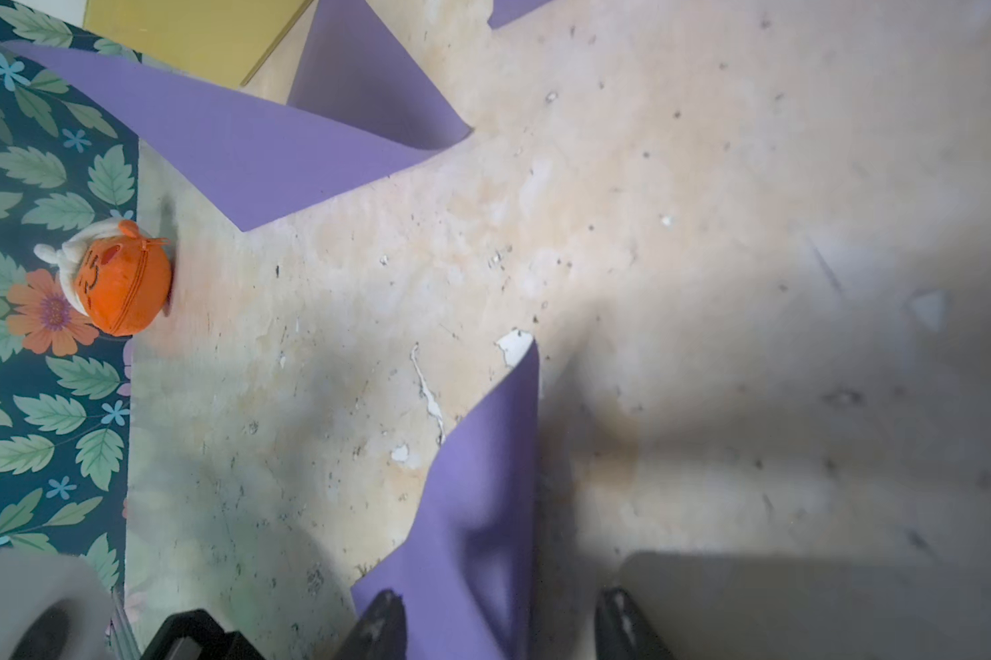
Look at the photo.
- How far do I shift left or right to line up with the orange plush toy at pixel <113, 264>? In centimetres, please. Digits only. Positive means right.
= -31.9
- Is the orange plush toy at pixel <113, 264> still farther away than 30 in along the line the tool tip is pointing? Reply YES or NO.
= NO
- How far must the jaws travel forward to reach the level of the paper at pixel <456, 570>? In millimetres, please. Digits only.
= 19
